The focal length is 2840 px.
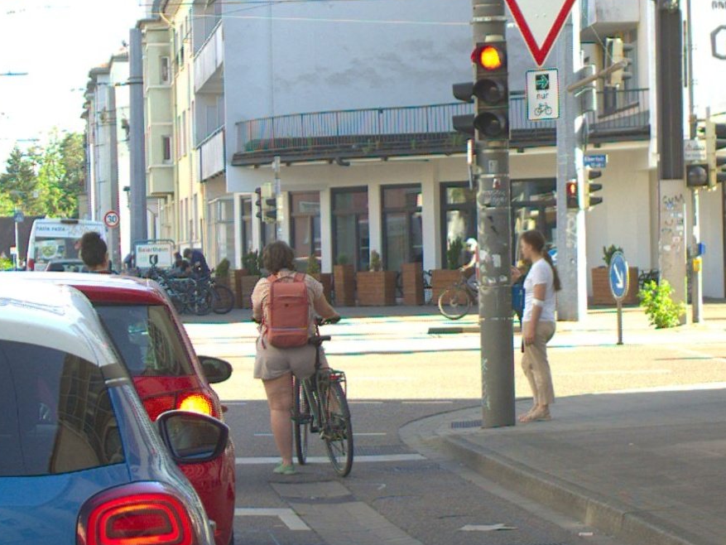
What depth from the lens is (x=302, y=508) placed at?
17.7 m

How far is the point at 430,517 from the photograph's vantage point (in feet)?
56.0

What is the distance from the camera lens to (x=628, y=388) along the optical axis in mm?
29706

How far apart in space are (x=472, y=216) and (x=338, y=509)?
173 ft

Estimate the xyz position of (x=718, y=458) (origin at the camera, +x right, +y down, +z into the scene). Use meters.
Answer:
(2.32, 1.20, 18.58)

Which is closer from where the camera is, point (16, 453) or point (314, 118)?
point (16, 453)

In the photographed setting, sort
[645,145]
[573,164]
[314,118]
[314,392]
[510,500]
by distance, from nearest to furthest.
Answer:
[510,500], [314,392], [645,145], [573,164], [314,118]

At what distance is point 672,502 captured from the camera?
15.8 metres

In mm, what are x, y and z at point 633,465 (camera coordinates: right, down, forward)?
(1743, 1231, 18372)

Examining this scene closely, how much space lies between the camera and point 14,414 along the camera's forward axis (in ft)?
19.1

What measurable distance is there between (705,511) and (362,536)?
2.04m

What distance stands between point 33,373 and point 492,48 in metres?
68.9

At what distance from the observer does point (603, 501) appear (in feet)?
53.7

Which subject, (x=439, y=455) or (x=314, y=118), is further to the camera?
(x=314, y=118)

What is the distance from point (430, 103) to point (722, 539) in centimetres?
6062

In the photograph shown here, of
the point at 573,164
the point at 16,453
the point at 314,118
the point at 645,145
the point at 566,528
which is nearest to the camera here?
the point at 16,453

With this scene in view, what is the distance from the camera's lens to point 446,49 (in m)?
74.4

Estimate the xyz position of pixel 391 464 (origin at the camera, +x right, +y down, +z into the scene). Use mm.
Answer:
(218, 1420, 21213)

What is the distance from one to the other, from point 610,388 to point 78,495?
24.5 meters

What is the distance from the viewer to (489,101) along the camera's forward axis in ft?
245

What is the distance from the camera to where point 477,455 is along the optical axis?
21.5 m

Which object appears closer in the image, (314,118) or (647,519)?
(647,519)

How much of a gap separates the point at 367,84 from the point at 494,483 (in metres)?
55.1
